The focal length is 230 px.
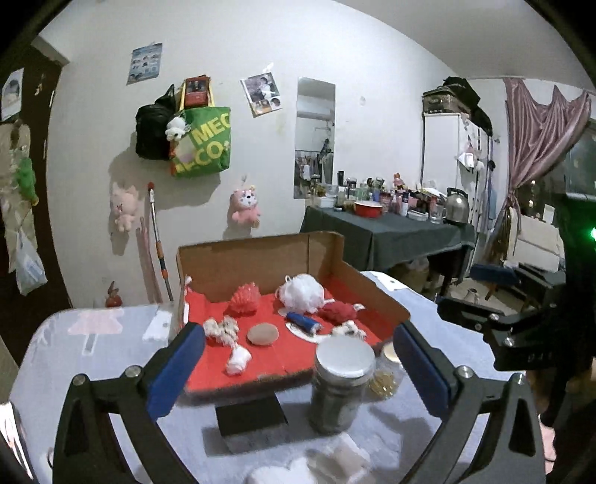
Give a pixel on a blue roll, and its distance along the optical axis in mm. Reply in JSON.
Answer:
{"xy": [304, 323], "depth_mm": 401}

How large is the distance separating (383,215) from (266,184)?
0.78m

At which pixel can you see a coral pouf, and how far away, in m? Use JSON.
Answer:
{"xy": [244, 299], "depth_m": 0.423}

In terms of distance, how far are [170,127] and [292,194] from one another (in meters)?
0.88

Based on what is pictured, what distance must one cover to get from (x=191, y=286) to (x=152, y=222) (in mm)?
1015

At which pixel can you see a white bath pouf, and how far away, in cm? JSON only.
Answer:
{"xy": [303, 293], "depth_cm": 43.6}

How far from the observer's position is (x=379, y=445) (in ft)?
0.63

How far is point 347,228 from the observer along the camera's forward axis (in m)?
1.15

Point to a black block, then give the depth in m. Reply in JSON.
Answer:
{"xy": [251, 415], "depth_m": 0.184}

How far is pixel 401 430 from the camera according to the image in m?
0.21

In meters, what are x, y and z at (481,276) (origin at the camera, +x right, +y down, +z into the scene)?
(0.192, 0.019, 0.183)

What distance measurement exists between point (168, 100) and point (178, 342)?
139.4 centimetres

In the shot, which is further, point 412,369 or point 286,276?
point 286,276

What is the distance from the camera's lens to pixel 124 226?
3.331 ft

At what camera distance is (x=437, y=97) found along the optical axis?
1.39 meters

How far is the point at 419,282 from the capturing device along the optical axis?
59.44 inches

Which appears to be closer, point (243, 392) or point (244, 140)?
point (243, 392)

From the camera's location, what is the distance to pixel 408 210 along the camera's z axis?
1454 millimetres

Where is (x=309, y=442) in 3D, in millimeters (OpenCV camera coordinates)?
(14, 218, 206)

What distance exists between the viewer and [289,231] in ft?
5.15

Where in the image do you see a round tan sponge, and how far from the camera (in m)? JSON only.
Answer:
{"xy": [263, 334], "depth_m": 0.376}

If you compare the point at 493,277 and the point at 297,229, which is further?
the point at 297,229

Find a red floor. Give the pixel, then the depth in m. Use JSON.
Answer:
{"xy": [283, 361], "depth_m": 0.330}
